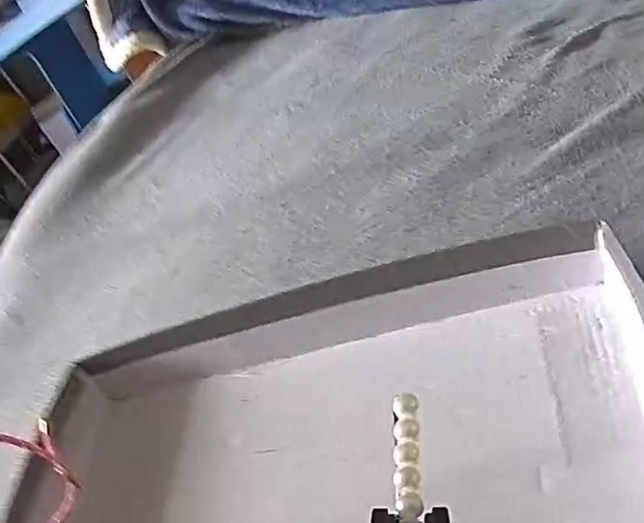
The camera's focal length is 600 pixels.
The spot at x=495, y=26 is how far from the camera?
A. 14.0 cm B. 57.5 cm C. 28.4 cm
B. 57.5 cm
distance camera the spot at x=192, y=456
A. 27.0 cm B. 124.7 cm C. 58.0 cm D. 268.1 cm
A. 27.0 cm
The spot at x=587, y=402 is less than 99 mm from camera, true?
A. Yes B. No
B. No
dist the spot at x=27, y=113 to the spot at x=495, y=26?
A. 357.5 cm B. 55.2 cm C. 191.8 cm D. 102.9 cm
C. 191.8 cm
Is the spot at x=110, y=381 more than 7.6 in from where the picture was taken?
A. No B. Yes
B. Yes
